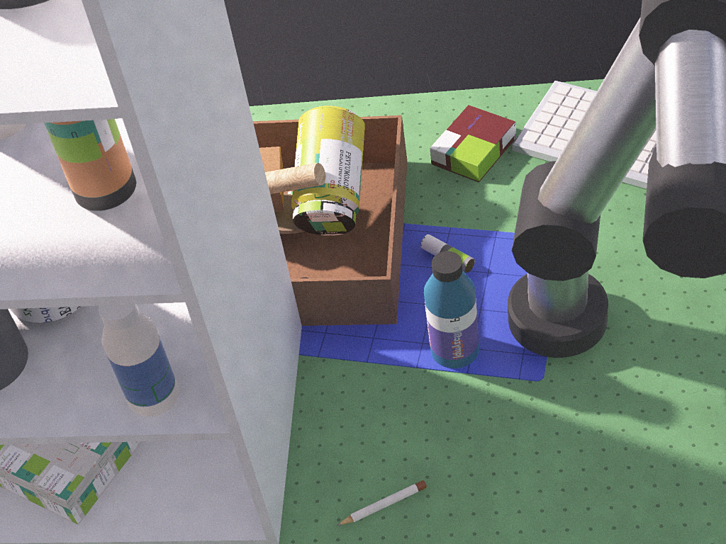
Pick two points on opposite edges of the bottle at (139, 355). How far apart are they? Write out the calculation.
Physical span ≈ 4.5 cm
Endpoints: (112, 367), (162, 346)
Span in pixels = √((162 - 112)² + (367 - 346)²) = 54 px
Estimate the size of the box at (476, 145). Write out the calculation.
Physical span ≈ 7.5 cm
Endpoints: (451, 124), (496, 161)
Span in pixels = √((496 - 451)² + (161 - 124)²) = 58 px
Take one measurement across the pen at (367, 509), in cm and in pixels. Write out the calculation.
Physical span ≈ 9.6 cm
Endpoints: (336, 525), (425, 483)
Span in pixels = √((425 - 336)² + (525 - 483)²) = 98 px
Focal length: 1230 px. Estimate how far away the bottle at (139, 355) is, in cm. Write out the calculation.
Depth = focal length × physical span / span in pixels = 1230 × 4.5 / 54 = 102.5 cm
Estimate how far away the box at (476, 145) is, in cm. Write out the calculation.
Depth = focal length × physical span / span in pixels = 1230 × 7.5 / 58 = 159.1 cm
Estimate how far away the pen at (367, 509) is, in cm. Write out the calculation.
Depth = focal length × physical span / span in pixels = 1230 × 9.6 / 98 = 120.5 cm
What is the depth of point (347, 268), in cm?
141.6
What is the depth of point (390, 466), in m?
1.238
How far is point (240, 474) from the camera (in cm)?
123.7
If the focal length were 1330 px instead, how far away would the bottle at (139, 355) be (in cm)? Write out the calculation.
Depth = focal length × physical span / span in pixels = 1330 × 4.5 / 54 = 110.8 cm
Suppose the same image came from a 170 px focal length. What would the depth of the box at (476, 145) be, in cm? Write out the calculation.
Depth = focal length × physical span / span in pixels = 170 × 7.5 / 58 = 22.0 cm
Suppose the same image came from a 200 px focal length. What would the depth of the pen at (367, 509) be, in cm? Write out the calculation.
Depth = focal length × physical span / span in pixels = 200 × 9.6 / 98 = 19.6 cm
